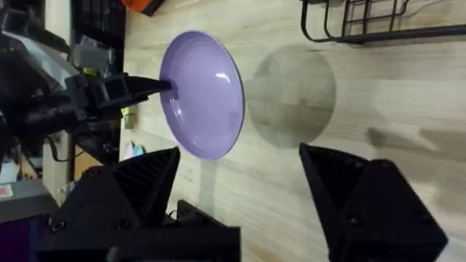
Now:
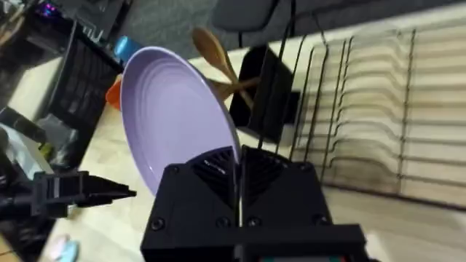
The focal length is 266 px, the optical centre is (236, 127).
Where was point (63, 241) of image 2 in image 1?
[131, 147]
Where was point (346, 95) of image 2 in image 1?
out of view
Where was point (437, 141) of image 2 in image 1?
out of view
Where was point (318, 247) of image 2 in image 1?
on the gripper
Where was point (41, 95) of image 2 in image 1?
[67, 20]
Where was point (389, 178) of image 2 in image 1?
out of view
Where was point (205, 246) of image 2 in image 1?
on the gripper
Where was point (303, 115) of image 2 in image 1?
out of view
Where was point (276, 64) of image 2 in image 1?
out of view
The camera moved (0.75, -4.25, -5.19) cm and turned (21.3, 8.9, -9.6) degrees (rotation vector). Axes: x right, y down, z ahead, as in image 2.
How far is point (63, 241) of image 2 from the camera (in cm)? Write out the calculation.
Same point in image 1: (131, 147)
Lens distortion: small
Without the rotation = (131, 147) rotated by (-21.3, -8.9, 9.6) degrees = (55, 234)
Disparity in x = 55 - 63 = -8 px, too small to triangulate
Depth by eye ~ 85.2 cm
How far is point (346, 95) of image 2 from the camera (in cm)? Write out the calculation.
Same point in image 1: out of view, so can't triangulate
Depth by eye ~ 48.4 cm
